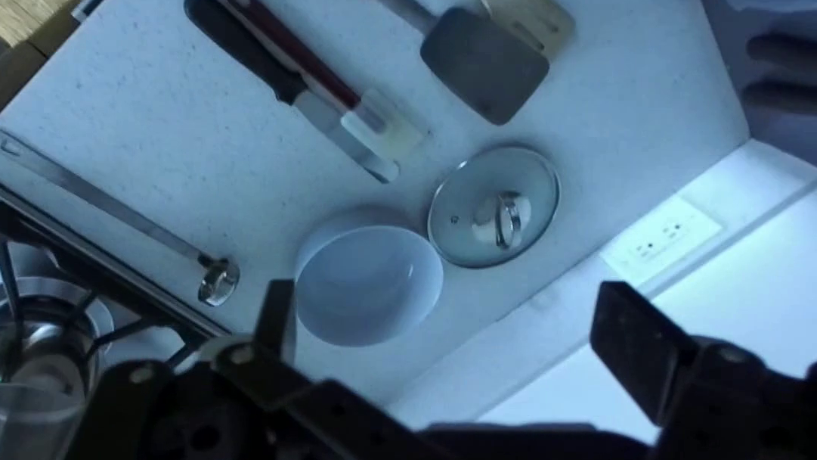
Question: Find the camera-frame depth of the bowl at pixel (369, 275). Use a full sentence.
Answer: The bowl at pixel (369, 275) lies at roughly 68.9 centimeters from the camera.

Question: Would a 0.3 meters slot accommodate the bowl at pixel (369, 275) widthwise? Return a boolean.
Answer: True

